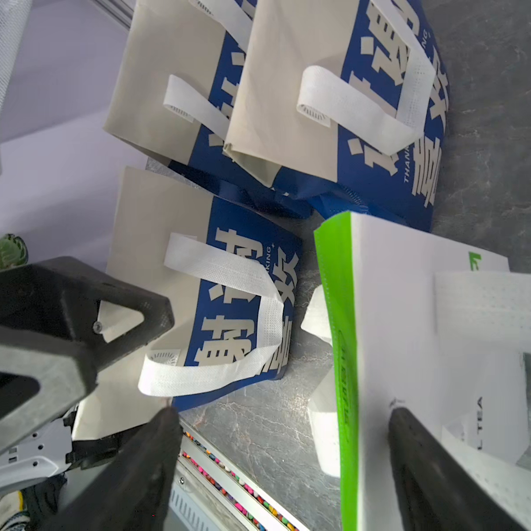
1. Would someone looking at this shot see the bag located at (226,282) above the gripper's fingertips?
yes
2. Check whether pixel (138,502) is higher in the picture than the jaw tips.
no
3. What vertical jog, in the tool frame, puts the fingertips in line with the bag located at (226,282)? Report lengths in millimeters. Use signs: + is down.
41
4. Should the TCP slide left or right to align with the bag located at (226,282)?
left
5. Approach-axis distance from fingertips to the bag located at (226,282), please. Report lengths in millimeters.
151
